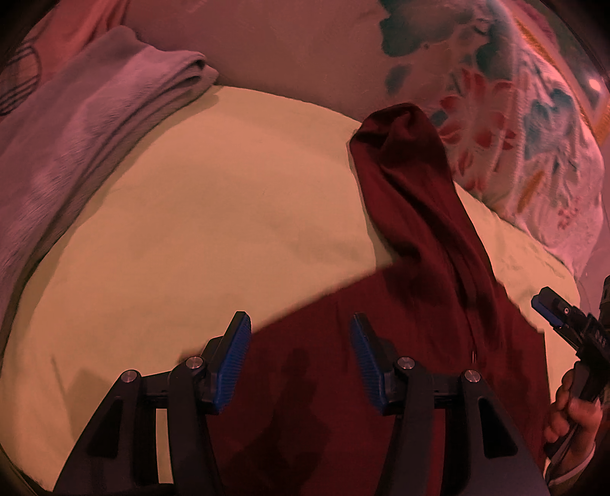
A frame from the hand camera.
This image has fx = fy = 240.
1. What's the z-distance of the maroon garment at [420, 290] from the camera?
18.5 centimeters.
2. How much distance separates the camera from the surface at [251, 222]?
19.1 centimeters.
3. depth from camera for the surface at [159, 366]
12.2 centimeters.
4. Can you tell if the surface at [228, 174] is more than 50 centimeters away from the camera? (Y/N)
N.
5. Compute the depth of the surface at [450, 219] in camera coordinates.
23.4 centimeters.
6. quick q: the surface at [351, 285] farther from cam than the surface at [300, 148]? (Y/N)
N.
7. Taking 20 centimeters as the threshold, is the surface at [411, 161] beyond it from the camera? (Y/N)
Y.
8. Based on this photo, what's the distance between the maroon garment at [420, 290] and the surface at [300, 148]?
19.0 centimeters.
